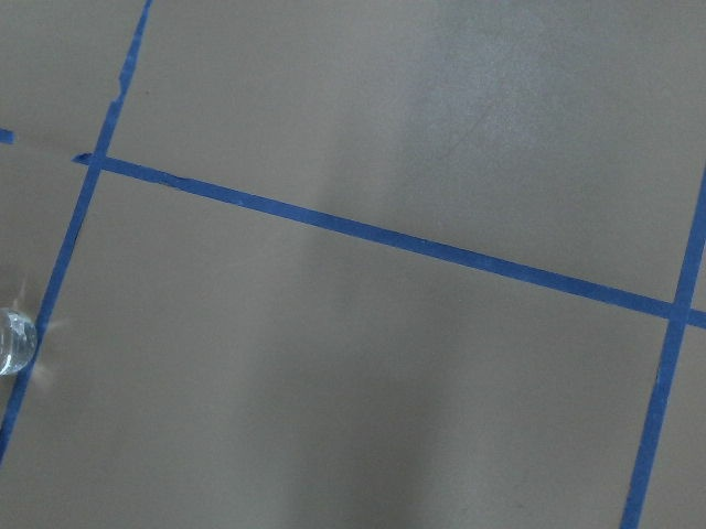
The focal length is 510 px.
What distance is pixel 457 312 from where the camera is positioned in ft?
1.073

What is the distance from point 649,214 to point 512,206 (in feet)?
0.275

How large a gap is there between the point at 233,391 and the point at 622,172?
0.289 meters

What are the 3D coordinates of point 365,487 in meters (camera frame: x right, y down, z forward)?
(0.007, 0.142, 0.322)

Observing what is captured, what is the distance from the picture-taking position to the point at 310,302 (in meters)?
0.339

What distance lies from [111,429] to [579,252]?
329 millimetres

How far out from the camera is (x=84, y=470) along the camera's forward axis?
34.4 centimetres

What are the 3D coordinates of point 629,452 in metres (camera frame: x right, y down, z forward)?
(0.166, 0.114, 0.307)

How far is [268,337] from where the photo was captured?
33.9 centimetres

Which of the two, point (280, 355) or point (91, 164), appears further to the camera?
point (91, 164)

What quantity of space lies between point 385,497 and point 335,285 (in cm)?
13.7

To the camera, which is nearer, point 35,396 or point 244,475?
point 244,475

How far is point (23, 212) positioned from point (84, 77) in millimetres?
108

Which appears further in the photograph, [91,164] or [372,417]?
[91,164]

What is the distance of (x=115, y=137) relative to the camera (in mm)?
368

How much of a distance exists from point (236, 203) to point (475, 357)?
7.47 inches

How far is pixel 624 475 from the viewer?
306 mm

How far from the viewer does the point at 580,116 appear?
33.2 centimetres

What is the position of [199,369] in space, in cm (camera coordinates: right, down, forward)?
(-10.4, 7.2, 34.2)

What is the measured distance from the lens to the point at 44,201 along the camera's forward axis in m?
0.369

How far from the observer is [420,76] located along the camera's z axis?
13.65 inches
